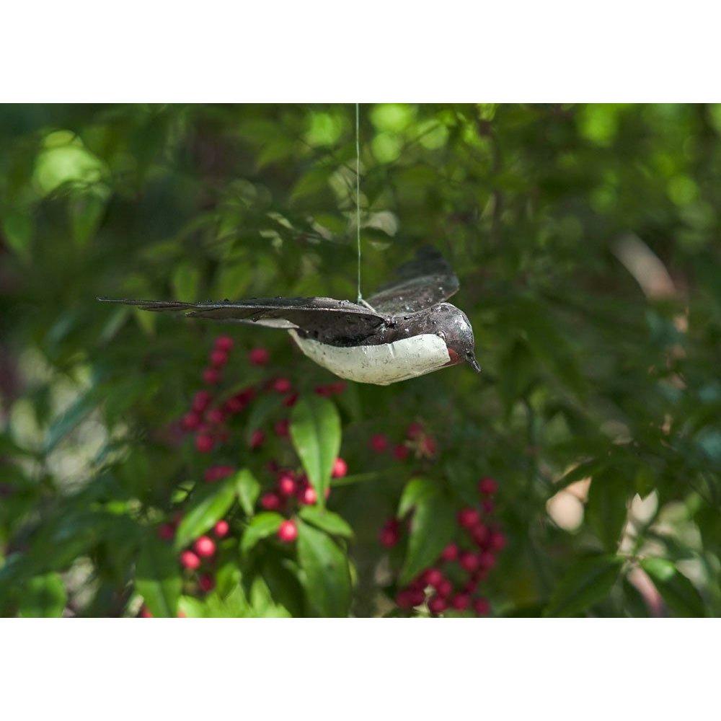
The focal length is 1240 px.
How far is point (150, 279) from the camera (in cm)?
87.2
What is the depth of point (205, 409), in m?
0.82
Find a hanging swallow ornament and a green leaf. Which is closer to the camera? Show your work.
Hanging swallow ornament: pixel (363, 327), depth ≈ 54.6 cm
Green leaf: pixel (316, 440), depth ≈ 70.7 cm
Depths: 54.6 < 70.7
Closer to the camera: hanging swallow ornament
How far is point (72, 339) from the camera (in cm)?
89.5
